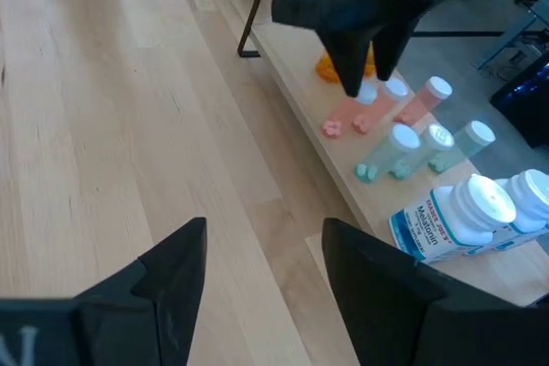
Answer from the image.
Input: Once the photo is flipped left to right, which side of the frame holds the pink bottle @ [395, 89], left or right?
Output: left
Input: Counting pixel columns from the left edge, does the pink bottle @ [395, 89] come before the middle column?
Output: no
